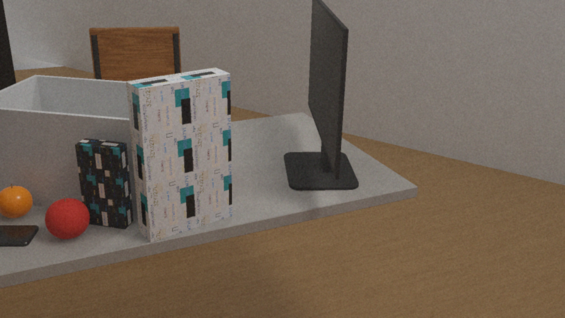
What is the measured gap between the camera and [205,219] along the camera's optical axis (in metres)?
1.223

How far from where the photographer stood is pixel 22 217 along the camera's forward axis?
1243mm

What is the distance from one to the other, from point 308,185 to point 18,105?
71.6 cm

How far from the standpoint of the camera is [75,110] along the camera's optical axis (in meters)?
1.467

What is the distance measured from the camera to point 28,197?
4.034ft

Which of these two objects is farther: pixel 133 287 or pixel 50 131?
pixel 133 287

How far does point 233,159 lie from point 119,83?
1.147ft

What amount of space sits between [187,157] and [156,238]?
0.577ft

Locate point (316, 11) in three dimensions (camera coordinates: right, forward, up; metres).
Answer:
(0.087, 1.474, 0.373)

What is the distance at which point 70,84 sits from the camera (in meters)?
1.442

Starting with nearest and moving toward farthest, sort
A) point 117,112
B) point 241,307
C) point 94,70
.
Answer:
point 117,112
point 241,307
point 94,70

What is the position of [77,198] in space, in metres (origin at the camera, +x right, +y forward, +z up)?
(-0.442, 1.263, -0.085)

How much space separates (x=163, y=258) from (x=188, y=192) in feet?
4.640

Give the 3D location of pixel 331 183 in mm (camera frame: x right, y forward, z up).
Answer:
(118, 1405, -58)

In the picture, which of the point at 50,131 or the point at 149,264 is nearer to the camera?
the point at 50,131

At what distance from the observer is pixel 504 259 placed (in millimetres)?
2549

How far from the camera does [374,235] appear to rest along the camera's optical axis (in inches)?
107.07

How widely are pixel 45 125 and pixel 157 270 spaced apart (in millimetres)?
1324

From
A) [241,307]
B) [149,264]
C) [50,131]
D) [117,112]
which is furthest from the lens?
[149,264]

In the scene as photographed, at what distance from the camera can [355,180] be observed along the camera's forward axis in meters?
1.424

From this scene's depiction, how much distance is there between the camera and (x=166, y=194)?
3.751 ft

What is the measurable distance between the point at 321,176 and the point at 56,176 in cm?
61.0
